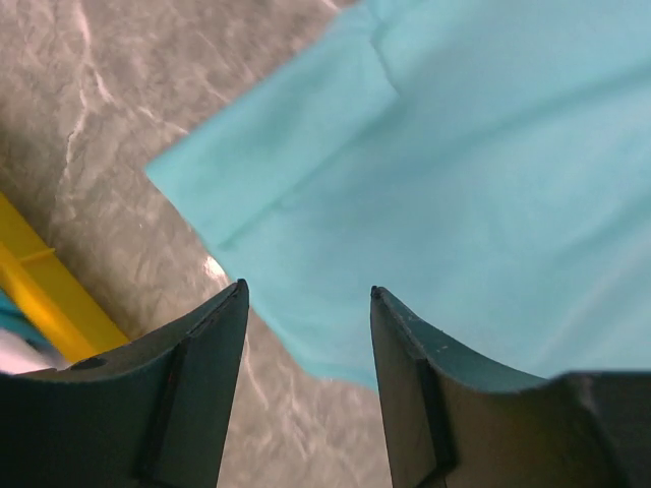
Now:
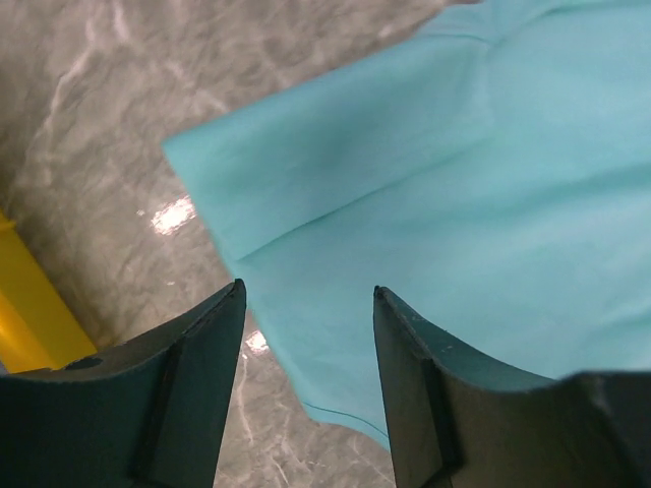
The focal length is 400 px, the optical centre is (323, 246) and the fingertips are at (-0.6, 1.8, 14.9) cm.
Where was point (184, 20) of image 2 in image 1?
[145, 74]
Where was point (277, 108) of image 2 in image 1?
[223, 121]
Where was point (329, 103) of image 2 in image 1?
[262, 108]
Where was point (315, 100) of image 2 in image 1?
[251, 108]
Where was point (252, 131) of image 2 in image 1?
[209, 143]
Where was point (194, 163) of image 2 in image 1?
[171, 178]
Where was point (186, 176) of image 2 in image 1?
[167, 189]
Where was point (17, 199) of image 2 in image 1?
[55, 233]
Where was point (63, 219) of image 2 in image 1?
[88, 241]
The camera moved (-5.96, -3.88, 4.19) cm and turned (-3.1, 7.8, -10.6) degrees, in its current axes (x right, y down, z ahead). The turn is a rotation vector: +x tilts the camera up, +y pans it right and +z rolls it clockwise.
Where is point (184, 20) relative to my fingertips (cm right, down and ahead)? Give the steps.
In image 1: (145, 74)
Lens distortion: small
Without the rotation = (145, 74) rotated by (3.1, -7.8, 10.6) degrees = (111, -4)
Shift in x = 111 - 184 = -73 px
Pixels from centre = 111 - 323 = -212 px
Depth = (focal length * move right - pixels from centre * move ahead) / shift = (400 * (-5.96) - (-212) * 4.19) / (-73) = (-2384 - (-888.28)) / (-73) = -1495.72 / (-73) = 20.5 cm
Right of the camera: about -7.2 cm
Down from the camera: about -11.8 cm
Offset = (right, down, depth) - fingertips = (-7.2, -11.8, 20.5) - (-0.6, 1.8, 14.9) = (-6.6, -13.6, 5.6) cm
Would closing now pinch that exact spot? no
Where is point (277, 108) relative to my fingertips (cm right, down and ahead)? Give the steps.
In image 1: (223, 121)
Lens distortion: small
Without the rotation = (223, 121) rotated by (3.1, -7.8, 10.6) degrees = (189, 69)
Shift in x = 189 - 277 = -88 px
Pixels from centre = 189 - 323 = -134 px
Depth = (focal length * move right - pixels from centre * move ahead) / shift = (400 * (-5.96) - (-134) * 4.19) / (-88) = (-2384 - (-561.46)) / (-88) = -1822.54 / (-88) = 20.7 cm
Right of the camera = (x - centre x) * depth / focal length = (277 - 323) * 20.7 / 400 = -2.4 cm
Down from the camera = (y - centre y) * depth / focal length = (108 - 246) * 20.7 / 400 = -7.1 cm
Offset = (right, down, depth) - fingertips = (-2.4, -7.1, 20.7) - (-0.6, 1.8, 14.9) = (-1.8, -8.9, 5.8) cm
Would closing now pinch that exact spot? no
